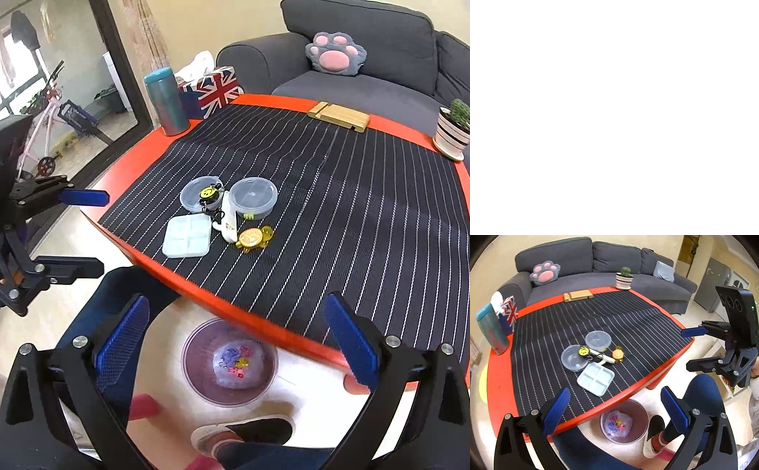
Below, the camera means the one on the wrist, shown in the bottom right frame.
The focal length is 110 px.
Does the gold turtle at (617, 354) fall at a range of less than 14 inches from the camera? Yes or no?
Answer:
Yes.
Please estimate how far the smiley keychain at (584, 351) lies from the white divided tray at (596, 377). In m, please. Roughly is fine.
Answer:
About 0.06 meters.
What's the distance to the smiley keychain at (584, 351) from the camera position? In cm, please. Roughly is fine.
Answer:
About 22 centimeters.
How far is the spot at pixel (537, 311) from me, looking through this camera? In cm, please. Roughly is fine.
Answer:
About 36 centimeters.
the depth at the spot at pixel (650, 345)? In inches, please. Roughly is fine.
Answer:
About 12 inches.
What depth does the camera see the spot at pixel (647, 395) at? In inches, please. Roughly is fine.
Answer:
About 27 inches.
